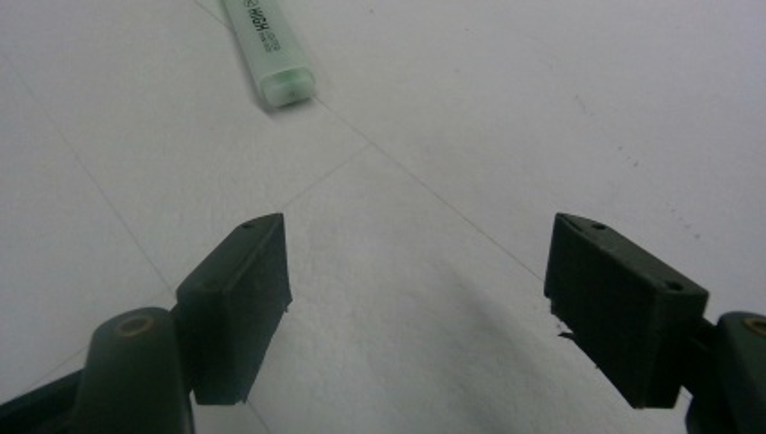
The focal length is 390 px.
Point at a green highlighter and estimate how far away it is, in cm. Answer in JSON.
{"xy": [270, 47], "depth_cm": 17.4}
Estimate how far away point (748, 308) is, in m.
0.13
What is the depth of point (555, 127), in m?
0.17
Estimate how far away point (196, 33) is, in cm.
20.2
